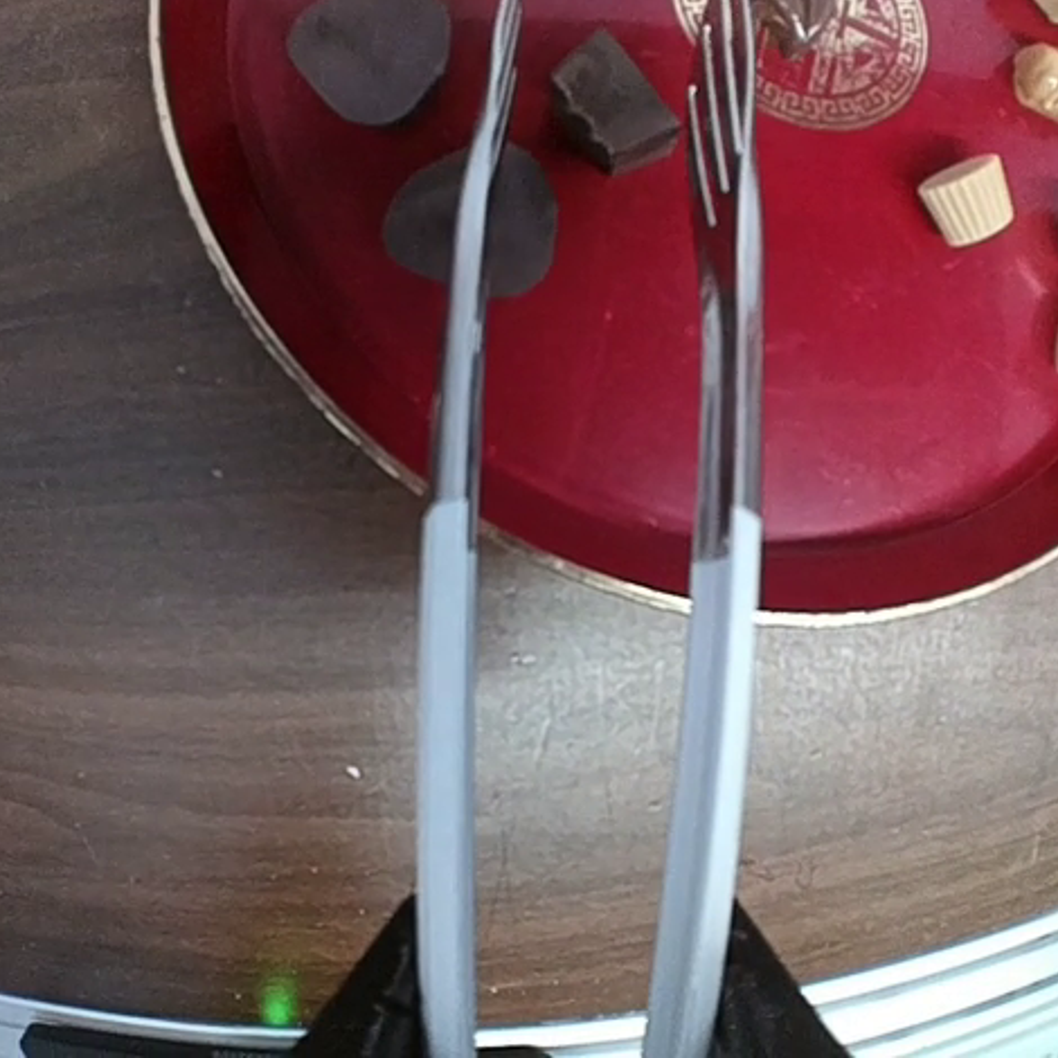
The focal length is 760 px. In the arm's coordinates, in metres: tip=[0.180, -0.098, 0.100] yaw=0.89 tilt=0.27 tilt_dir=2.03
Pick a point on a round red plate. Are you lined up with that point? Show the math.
Round red plate: at (937, 462)
Going straight down, the gripper lands at: (525, 686)
Offset right in the picture ≈ 0.108 m
Offset up in the picture ≈ 0.056 m
Picture right, in the arm's axes = (cos(yaw), sin(yaw)) = (cos(0.89), sin(0.89)) = (0.629, 0.777)
Picture up, in the arm's axes = (-sin(yaw), cos(yaw)) = (-0.777, 0.629)
Move = offset right × picture right + offset up × picture up = 0.108 × (0.629, 0.777) + 0.056 × (-0.777, 0.629) = (0.024, 0.119) m
Target = tip + move = (0.180, -0.098) + (0.024, 0.119) = (0.204, 0.021) m
Distance to move = √(0.024² + 0.119²) = 0.121 m
Lined up (within 0.02 m)? 0.121 ≥ 0.02, so no
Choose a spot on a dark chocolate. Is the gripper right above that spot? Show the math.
Dark chocolate: at (372, 46)
Going straight down, the gripper lands at: (525, 686)
Offset right in the picture ≈ -0.033 m
Offset up in the picture ≈ 0.143 m
Picture right, in the arm's axes = (cos(yaw), sin(yaw)) = (cos(0.89), sin(0.89)) = (0.629, 0.777)
Picture up, in the arm's axes = (-sin(yaw), cos(yaw)) = (-0.777, 0.629)
Move = offset right × picture right + offset up × picture up = -0.033 × (0.629, 0.777) + 0.143 × (-0.777, 0.629) = (-0.132, 0.064) m
Target = tip + move = (0.180, -0.098) + (-0.132, 0.064) = (0.048, -0.034) m
Distance to move = √((-0.132)² + 0.064²) = 0.147 m
Lined up (within 0.02 m)? 0.147 ≥ 0.02, so no
